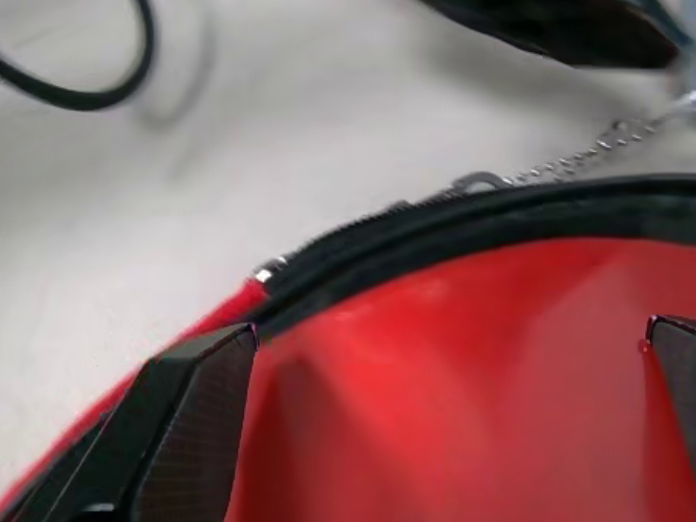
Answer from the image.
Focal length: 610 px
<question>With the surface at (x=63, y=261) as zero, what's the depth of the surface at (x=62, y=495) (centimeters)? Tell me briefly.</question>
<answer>Approximately -9.5cm.</answer>
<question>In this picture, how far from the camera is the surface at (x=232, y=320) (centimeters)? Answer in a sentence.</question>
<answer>Its depth is about 11.8cm.</answer>
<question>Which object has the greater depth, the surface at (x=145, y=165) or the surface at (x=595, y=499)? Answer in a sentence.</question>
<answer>The farther one is the surface at (x=145, y=165).</answer>
